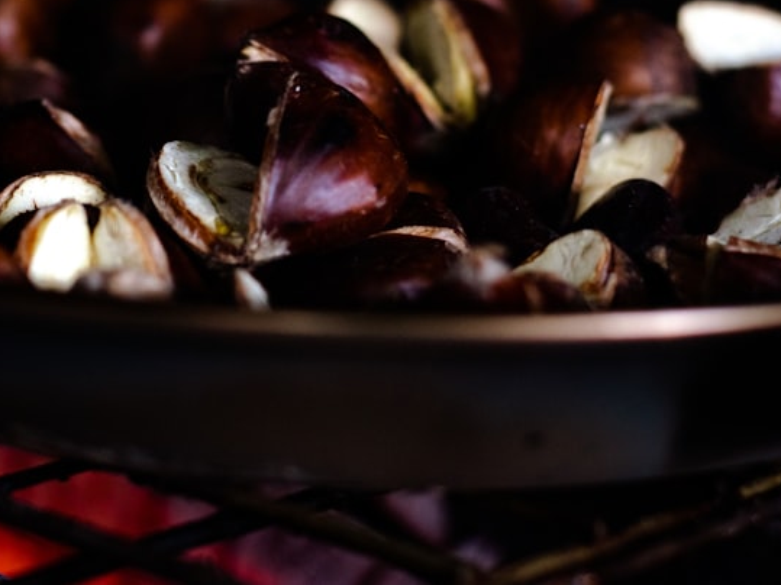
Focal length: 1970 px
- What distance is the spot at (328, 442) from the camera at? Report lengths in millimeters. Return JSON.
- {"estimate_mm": 285}
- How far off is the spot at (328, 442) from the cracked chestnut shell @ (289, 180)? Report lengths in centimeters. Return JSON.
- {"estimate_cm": 4.7}
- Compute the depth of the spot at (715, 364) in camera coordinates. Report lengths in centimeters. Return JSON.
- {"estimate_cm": 28.2}
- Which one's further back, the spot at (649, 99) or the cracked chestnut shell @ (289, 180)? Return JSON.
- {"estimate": "spot at (649, 99)"}
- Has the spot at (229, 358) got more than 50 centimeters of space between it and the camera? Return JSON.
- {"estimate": false}
